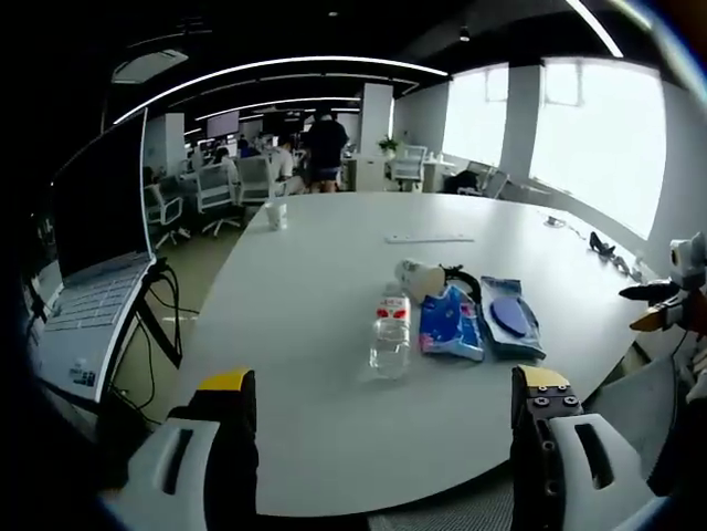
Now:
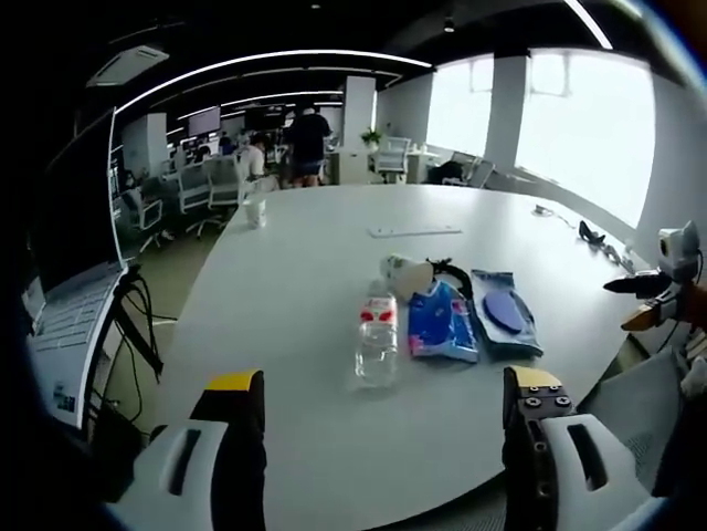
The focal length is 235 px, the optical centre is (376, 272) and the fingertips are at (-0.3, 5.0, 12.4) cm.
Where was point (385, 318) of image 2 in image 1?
[399, 316]
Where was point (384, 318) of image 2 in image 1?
[398, 315]
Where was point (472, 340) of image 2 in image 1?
[478, 340]
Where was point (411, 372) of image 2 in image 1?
[421, 367]
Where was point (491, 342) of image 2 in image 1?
[496, 343]
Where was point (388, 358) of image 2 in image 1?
[401, 352]
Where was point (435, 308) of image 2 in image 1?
[446, 309]
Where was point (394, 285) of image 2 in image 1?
[408, 288]
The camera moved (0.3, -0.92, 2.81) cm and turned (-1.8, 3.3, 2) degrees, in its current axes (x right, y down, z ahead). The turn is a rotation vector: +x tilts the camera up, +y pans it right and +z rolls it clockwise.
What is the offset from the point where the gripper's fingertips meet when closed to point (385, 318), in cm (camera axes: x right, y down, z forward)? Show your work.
In image 1: (399, 316)
Lens distortion: too large to triangulate
Depth ≈ 29.2 cm
Right of the camera = (x - centre x) · depth / focal length = (385 - 376) · 29.2 / 235 = 1.1 cm
Down from the camera = (y - centre y) · depth / focal length = (318 - 272) · 29.2 / 235 = 5.7 cm
From the fingertips = (right, down, depth) - fingertips = (1.1, 5.7, 29.2) - (-0.3, 5.0, 12.4) = (1.4, 0.7, 16.8) cm
If I closed now, would that point be between the fingertips? no
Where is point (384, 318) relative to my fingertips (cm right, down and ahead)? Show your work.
In image 1: (398, 315)
Lens distortion: small
Corrected for the turn = (398, 315) rotated by (1.8, -3.3, -2) degrees = (386, 307)
Shift in y = 307 - 318 = -11 px
Pixels from centre = 307 - 272 = 35 px
Depth = (focal length · move down - pixels from centre · move ahead) / shift = (235 · (-0.92) - 35 · 2.81) / (-11) = (-216.2 - 98.35) / (-11) = -314.55 / (-11) = 28.6 cm
Right of the camera = (x - centre x) · depth / focal length = (384 - 376) · 28.6 / 235 = 1.0 cm
Down from the camera = (y - centre y) · depth / focal length = (318 - 272) · 28.6 / 235 = 5.6 cm
From the fingertips = (right, down, depth) - fingertips = (1.0, 5.6, 28.6) - (-0.3, 5.0, 12.4) = (1.3, 0.6, 16.2) cm
If I closed now, would that point be between the fingertips? no
